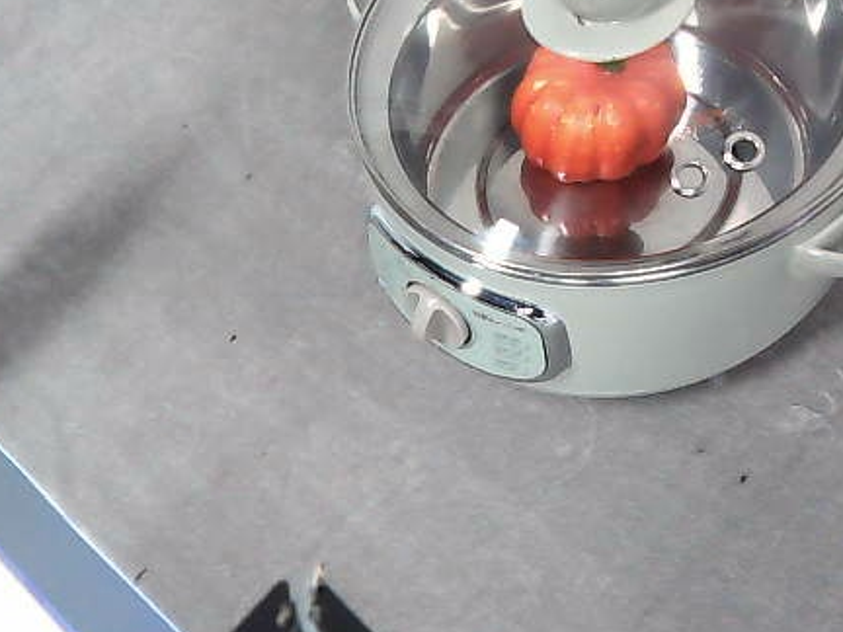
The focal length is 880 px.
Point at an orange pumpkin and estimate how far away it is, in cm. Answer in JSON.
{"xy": [590, 119], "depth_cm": 43.0}
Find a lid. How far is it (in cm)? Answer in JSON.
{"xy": [795, 86], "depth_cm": 43.8}
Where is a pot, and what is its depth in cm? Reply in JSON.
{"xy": [547, 291], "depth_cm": 37.1}
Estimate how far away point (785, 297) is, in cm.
39.1
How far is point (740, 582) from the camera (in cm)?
42.7
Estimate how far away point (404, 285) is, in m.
0.435
